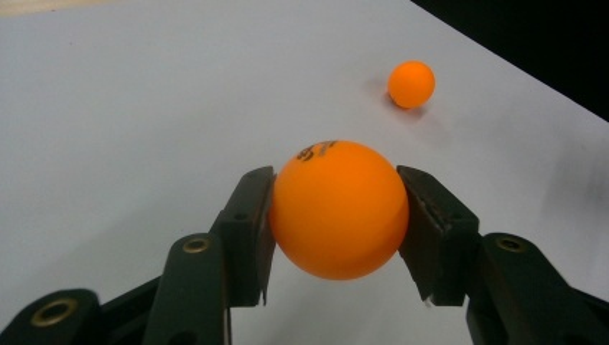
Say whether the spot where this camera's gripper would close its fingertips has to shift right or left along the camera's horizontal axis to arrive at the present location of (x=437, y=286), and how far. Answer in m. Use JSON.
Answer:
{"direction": "right", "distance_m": 0.020}

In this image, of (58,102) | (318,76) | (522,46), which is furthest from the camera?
(522,46)

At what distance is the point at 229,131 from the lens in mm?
221

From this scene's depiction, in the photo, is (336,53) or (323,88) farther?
(336,53)

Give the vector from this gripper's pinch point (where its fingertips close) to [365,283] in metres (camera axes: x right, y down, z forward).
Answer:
(0.025, 0.056, 0.065)

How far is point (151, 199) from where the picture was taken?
0.178m

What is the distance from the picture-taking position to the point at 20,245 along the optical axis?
149mm

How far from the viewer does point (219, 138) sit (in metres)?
0.216

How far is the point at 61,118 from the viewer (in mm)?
195

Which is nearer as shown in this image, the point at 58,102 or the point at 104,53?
the point at 58,102

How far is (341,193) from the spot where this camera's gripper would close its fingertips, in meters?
0.047

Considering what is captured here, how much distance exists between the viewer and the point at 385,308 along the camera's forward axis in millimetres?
173

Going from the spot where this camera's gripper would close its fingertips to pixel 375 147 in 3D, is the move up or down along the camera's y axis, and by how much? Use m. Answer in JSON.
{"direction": "up", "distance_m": 0.027}

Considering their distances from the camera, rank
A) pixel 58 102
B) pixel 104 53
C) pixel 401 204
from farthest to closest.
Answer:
pixel 104 53, pixel 58 102, pixel 401 204

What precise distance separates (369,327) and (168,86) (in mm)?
211

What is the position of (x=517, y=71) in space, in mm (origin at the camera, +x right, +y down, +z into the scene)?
(264, -126, 384)

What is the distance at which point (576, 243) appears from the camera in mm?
237

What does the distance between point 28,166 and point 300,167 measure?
18.3cm

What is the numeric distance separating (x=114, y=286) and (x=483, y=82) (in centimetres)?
38.6

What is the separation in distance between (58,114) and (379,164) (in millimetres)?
215

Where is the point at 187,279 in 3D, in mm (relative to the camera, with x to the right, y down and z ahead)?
(-22, 20, 57)

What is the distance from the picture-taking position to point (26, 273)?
0.469 feet

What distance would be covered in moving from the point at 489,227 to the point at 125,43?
313 millimetres

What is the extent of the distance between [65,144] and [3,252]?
0.067 metres

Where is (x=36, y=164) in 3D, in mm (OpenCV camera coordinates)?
(-151, -5, 174)

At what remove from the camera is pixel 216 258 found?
0.063 meters

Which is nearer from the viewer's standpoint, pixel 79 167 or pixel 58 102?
pixel 79 167
